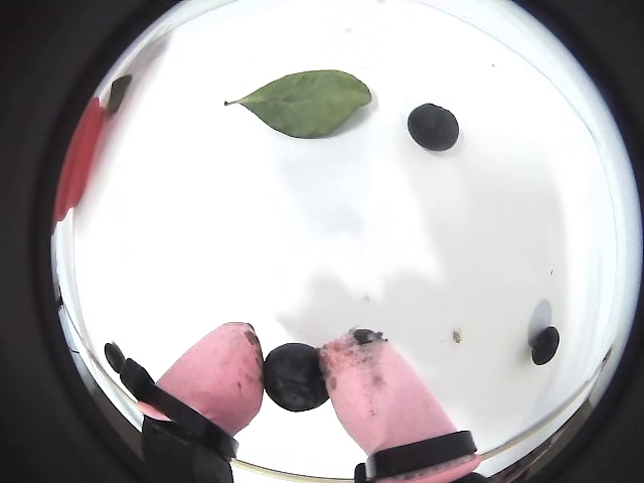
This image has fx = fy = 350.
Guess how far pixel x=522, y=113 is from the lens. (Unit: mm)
Somewhere near 151mm.
